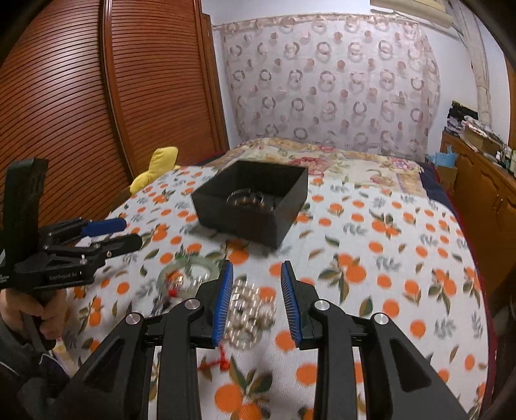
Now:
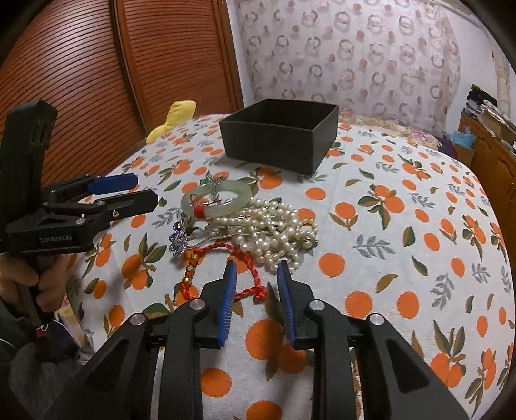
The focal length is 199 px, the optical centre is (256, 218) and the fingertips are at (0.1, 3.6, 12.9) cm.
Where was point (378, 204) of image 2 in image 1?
[339, 276]
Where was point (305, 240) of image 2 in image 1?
[263, 320]
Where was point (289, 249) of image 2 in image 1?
[249, 327]
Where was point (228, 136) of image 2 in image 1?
[200, 210]
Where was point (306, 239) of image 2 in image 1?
[264, 319]
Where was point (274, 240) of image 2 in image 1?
[237, 321]
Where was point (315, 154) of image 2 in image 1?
[280, 229]
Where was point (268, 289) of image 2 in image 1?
[231, 361]
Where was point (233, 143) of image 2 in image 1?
[205, 216]
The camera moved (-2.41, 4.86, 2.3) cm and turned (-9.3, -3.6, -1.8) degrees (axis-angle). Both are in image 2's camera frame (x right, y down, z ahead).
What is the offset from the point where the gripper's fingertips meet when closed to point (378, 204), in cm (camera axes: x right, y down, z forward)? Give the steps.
Match in image 1: (339, 276)
Lens distortion: too large to triangulate
Estimated depth ≈ 17.7 cm
Right of the camera ≈ 12.5 cm
Down from the camera ≈ -1.4 cm
Offset = (right, down, depth) - fingertips = (12.5, -1.4, 17.7) - (0.1, 3.6, 12.9) = (12.4, -5.0, 4.8) cm
Between the fingers? no
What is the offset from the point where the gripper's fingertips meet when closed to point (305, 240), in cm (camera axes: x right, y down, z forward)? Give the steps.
Match in image 1: (263, 320)
Lens distortion: too large to triangulate
Estimated depth ≈ 15.3 cm
Right of the camera = (x - centre x) × depth / focal length = (305 - 256) × 15.3 / 199 = 3.8 cm
Down from the camera = (y - centre y) × depth / focal length = (240 - 218) × 15.3 / 199 = 1.7 cm
Offset = (right, down, depth) - fingertips = (3.8, 1.7, 15.3) - (0.1, 3.6, 12.9) = (3.7, -1.9, 2.4) cm
Between the fingers? no
